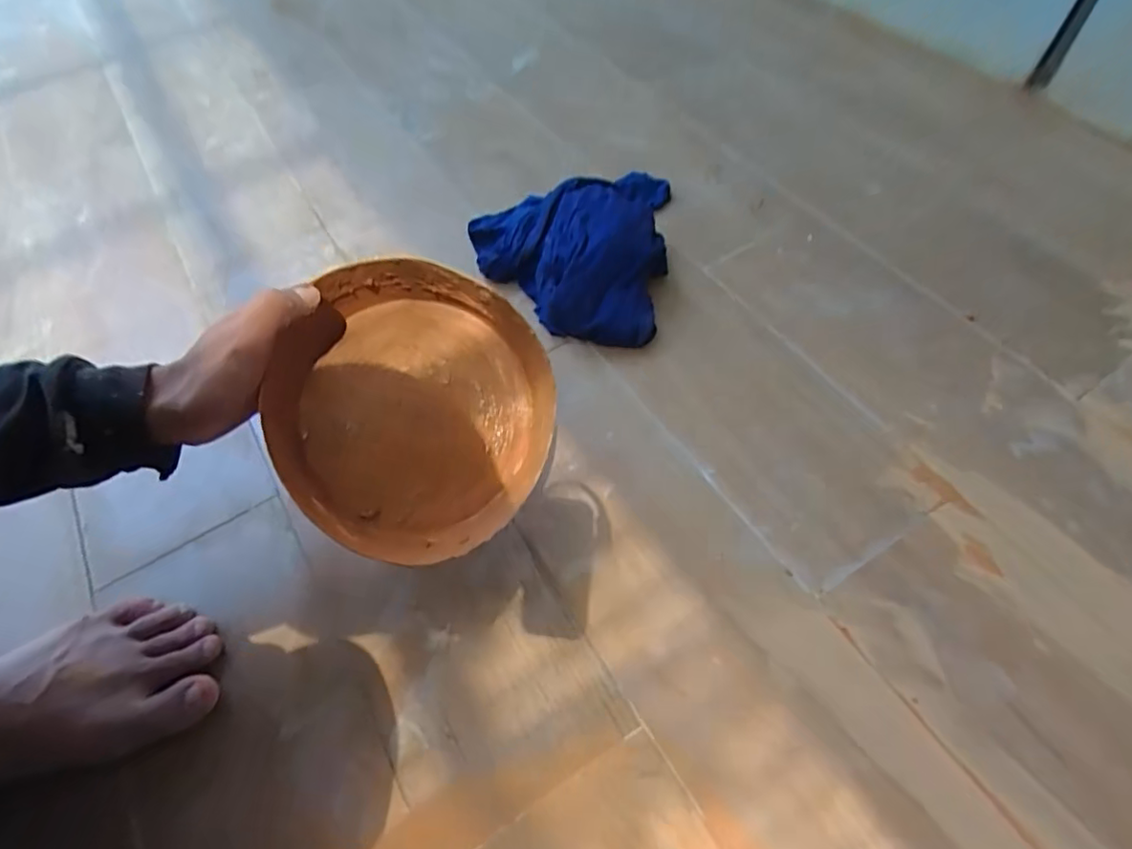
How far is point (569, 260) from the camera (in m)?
0.557
